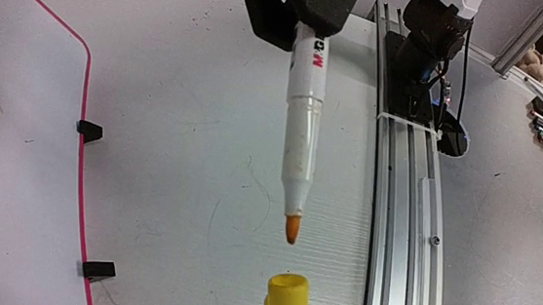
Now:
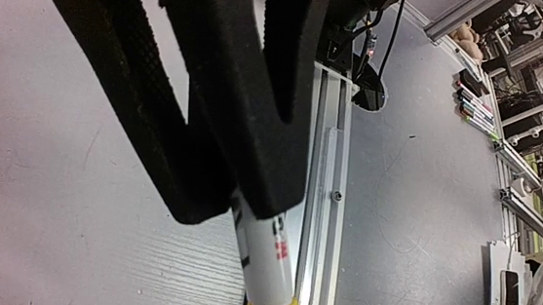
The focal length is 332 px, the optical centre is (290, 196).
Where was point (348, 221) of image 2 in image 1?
[447, 262]
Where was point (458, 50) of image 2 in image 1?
[527, 78]
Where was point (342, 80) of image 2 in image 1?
[426, 131]
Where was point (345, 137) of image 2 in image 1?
[437, 185]
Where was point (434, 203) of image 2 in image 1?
[524, 235]
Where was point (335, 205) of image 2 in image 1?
[435, 249]
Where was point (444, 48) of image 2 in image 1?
[513, 79]
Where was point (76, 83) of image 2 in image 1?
[192, 160]
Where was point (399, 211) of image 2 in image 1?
[493, 248]
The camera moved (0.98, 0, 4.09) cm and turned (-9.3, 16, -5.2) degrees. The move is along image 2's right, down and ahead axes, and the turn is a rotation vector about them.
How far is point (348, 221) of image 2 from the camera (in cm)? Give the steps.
Match in image 1: (447, 262)
Lens distortion: too large to triangulate
Depth ≈ 36.3 cm
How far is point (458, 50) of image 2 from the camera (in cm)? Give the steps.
Match in image 1: (527, 78)
Lens distortion: too large to triangulate
Depth ≈ 69.0 cm
